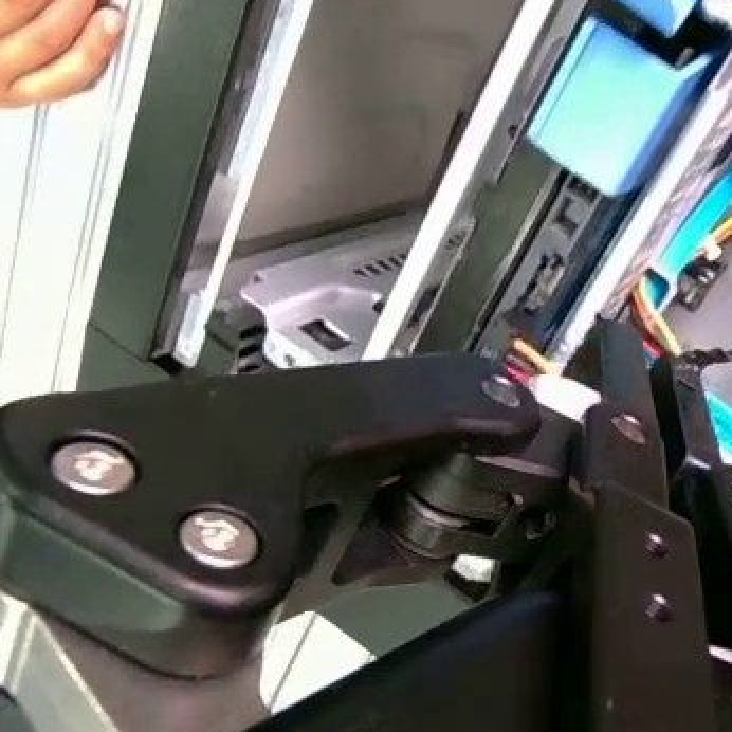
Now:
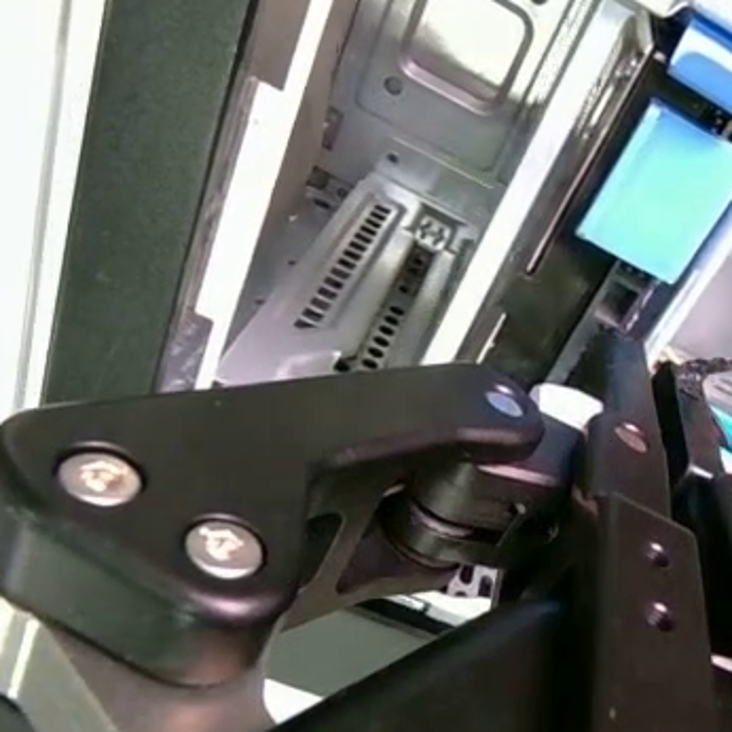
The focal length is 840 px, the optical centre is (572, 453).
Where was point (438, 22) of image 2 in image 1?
hidden
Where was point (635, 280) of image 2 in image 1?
[584, 195]
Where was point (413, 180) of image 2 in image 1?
hidden
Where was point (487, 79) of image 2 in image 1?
hidden
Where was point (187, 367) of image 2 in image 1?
[214, 228]
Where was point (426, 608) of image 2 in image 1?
hidden
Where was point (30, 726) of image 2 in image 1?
on the gripper
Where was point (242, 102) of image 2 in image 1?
out of view
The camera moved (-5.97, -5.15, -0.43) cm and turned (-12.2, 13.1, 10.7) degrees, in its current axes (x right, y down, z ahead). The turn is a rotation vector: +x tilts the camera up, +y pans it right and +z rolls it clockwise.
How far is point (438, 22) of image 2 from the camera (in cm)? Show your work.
In image 1: hidden, so can't triangulate
Depth by eye ≈ 26.7 cm
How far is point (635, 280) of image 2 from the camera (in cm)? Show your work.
In image 1: (584, 195)
Lens distortion: small
Without the rotation = (584, 195) rotated by (12.2, -13.1, -10.7) degrees = (308, -8)
Disparity in x = 308 - 635 = -327 px
Pixels from centre = 308 - 572 = -264 px
Depth = (focal length × move right - pixels from centre × move ahead) / disparity = (840 × (-5.97) - (-264) × (-0.43)) / (-327) = (-5014.8 - 113.52) / (-327) = -5128.32 / (-327) = 15.7 cm
